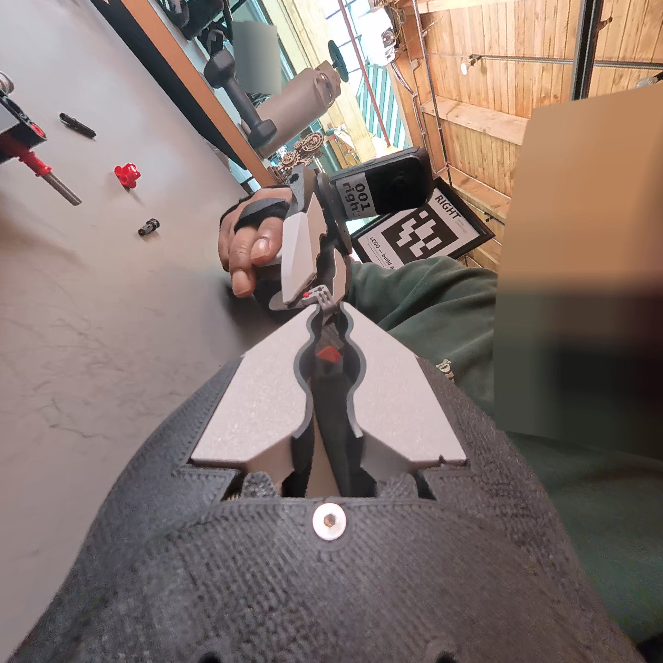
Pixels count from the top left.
Input: Depth of the spot at pixel 294,313 from the viewer? [centimetres] Reply in plain English.
Output: Its depth is about 33.1 cm.
Input: Tell me if the spot at pixel 356,20 is beyond 210 cm from the camera. Reply YES or NO.
Output: YES
Input: Range to the spot at pixel 274,327? [centimetres] Reply in plain English.
Output: The depth is 33.0 cm.
Input: Check if the spot at pixel 318,517 is closer to camera than the spot at pixel 200,400. Reply YES or NO.
Output: YES
Input: Which is more close to camera, the spot at pixel 250,358 or the spot at pixel 81,351? Reply in plain English.
Output: The closer one is the spot at pixel 250,358.
Input: Judging from the image, how far is the spot at pixel 318,517 from the spot at pixel 274,327? [centimetres] Reply in plain English.
Output: Roughly 28.9 cm in a straight line.
